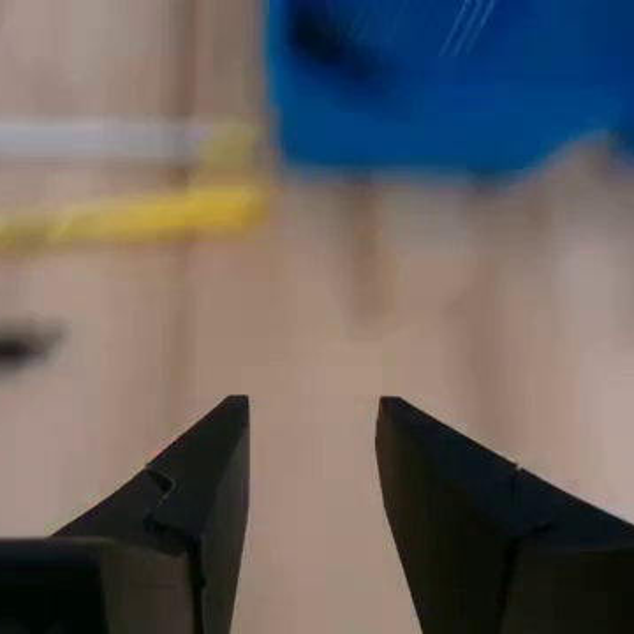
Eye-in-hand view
### With the gripper camera fixed, should the yellow pencil at (95, 219) be shifted right or left to centre it horizontally?
right

### Say the robot moves its gripper 66 millimetres forward in the direction it's pointing. Would the fingertips end up short of where they'd be level with the white pencil at (32, 138)? Reply YES or NO.
YES

### Should the gripper move to the right or to the left in order to pull away from the white pencil at (32, 138)?
right

### Looking at this image, if the gripper moves 200 millimetres forward, will the fingertips stop short of the yellow pencil at (95, 219)? Reply YES or NO.
NO

